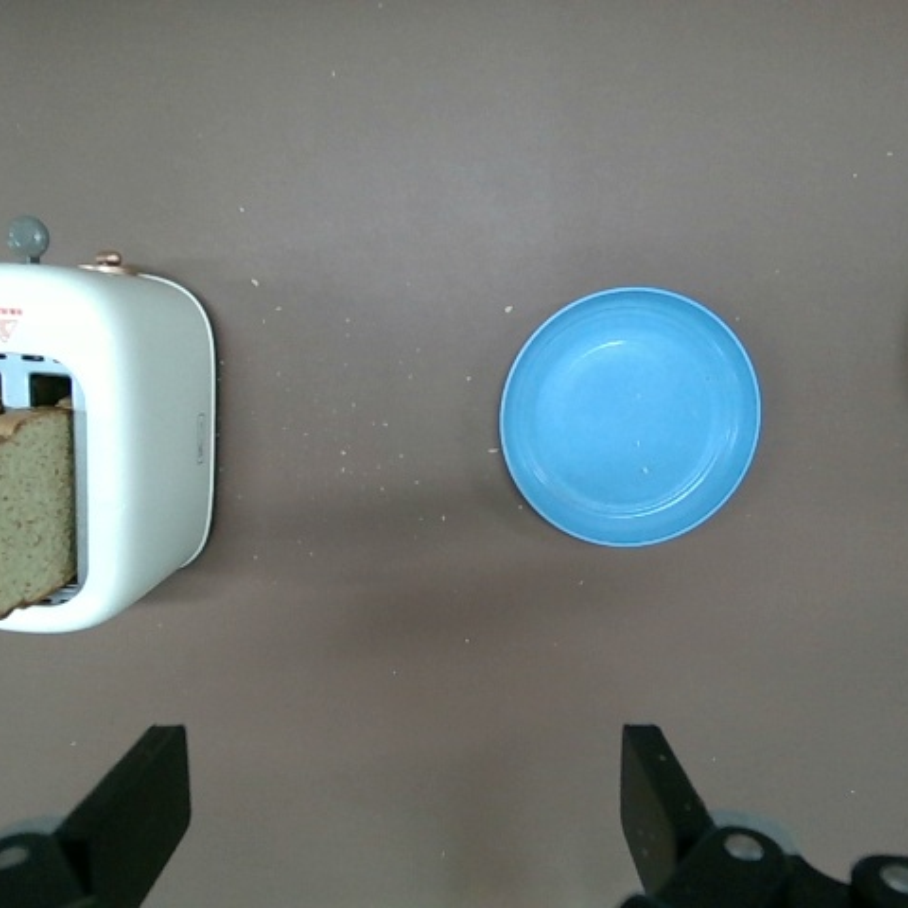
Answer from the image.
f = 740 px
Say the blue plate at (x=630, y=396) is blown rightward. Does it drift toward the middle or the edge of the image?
the edge
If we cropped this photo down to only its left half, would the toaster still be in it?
yes
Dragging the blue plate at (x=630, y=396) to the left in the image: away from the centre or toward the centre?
toward the centre
